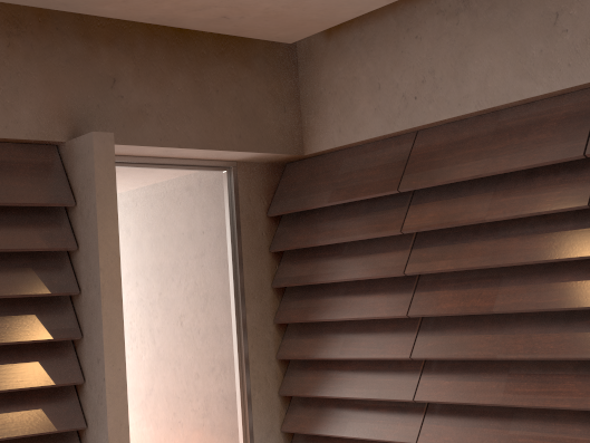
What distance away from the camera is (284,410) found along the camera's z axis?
5217mm

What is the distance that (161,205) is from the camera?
16.1 feet

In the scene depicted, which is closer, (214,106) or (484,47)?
(484,47)

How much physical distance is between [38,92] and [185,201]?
105 cm

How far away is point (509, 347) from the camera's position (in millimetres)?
4060

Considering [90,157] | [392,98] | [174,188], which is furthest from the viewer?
[174,188]

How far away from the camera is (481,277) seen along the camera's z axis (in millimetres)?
4252

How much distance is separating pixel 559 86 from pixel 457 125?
59 centimetres

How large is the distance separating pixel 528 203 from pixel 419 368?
974 mm

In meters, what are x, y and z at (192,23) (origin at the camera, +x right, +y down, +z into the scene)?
(-0.46, -0.88, 4.41)

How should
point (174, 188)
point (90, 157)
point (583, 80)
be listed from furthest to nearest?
point (174, 188), point (90, 157), point (583, 80)

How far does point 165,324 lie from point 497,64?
200 cm

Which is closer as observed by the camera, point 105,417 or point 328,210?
point 105,417

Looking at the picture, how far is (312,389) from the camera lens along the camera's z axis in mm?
4997

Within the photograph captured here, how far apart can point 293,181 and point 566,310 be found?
5.85ft

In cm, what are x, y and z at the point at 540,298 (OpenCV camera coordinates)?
(97, 30, 395)

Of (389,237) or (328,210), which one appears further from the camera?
(328,210)

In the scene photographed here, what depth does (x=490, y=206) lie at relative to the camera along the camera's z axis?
4.15 meters

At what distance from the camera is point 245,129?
4.94 m

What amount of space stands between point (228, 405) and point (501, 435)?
151 cm

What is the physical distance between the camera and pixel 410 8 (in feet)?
15.0

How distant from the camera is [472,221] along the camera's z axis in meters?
4.18

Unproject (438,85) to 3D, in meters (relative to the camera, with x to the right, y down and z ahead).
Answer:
(0.64, -0.60, 4.44)
